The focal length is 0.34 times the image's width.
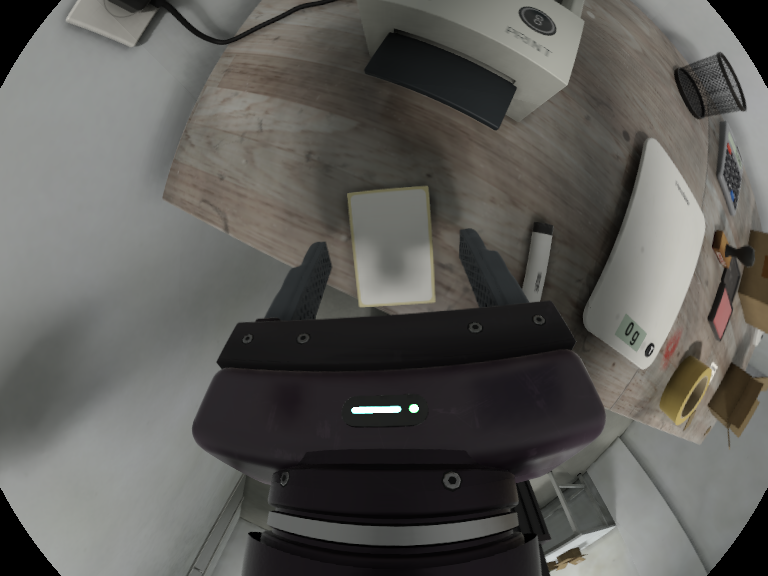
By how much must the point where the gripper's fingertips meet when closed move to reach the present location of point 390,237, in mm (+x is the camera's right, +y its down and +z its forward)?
(-2, -8, 9)

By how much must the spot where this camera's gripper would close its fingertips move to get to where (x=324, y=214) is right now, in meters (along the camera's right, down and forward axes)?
(-0.052, -0.032, 0.031)

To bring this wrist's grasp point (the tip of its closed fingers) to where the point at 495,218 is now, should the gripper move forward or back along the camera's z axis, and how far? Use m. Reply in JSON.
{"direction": "forward", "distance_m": 0.023}

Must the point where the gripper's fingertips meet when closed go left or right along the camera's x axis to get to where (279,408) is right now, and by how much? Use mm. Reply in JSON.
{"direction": "left", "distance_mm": 31}

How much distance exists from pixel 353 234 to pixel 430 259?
0.054 meters

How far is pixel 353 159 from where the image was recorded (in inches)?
7.11

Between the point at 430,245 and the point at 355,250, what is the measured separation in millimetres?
51

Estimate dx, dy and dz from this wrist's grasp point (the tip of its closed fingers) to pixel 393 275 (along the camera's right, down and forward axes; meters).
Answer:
(0.000, 0.017, 0.015)

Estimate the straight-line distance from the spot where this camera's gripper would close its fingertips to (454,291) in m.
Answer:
0.070

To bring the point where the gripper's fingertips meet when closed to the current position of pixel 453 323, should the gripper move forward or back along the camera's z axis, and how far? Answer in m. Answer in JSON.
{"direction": "back", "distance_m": 0.089}

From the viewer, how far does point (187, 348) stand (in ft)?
1.374

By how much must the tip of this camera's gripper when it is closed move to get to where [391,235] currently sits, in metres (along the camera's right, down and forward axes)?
(-0.001, -0.010, 0.009)

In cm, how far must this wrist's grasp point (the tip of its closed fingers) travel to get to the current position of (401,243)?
1.2

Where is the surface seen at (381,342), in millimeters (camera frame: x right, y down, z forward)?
(-1, 15, 71)

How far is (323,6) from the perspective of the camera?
0.138 meters

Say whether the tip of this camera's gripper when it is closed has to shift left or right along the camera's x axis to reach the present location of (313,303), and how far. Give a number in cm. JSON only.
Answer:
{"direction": "left", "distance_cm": 4.2}

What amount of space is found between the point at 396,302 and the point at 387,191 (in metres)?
0.076

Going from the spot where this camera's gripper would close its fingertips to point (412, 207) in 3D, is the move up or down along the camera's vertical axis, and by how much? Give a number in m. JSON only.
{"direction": "up", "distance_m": 0.028}

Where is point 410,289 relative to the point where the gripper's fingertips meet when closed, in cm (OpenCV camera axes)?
(1.2, 2.6, 1.7)

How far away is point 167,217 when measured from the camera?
0.836ft
